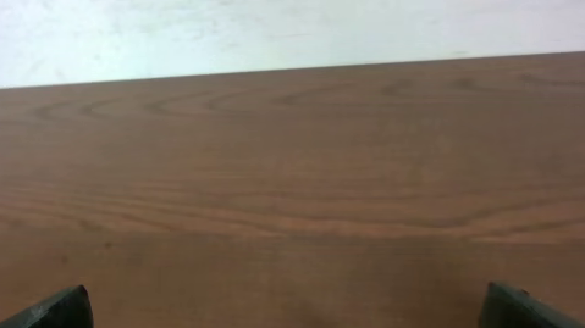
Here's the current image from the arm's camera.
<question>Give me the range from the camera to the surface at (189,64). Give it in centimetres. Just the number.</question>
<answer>64.1</answer>
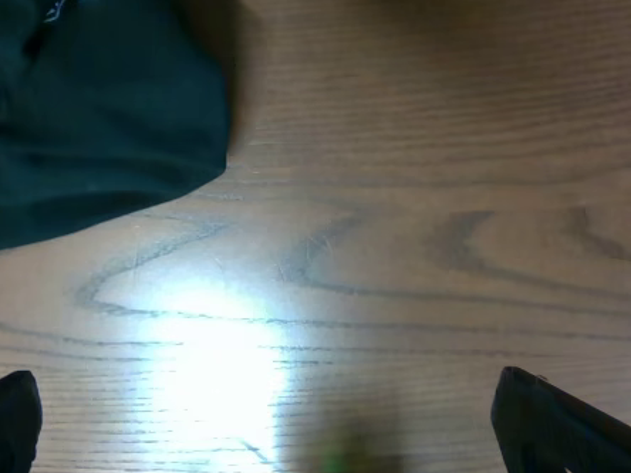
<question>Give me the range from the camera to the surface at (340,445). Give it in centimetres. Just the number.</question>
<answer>31.7</answer>
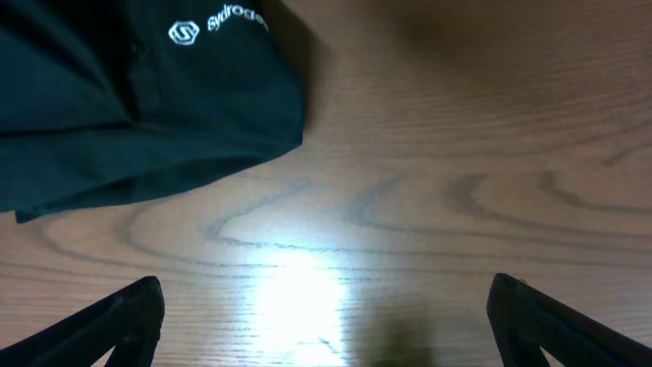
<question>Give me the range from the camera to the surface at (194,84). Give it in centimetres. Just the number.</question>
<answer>25.9</answer>
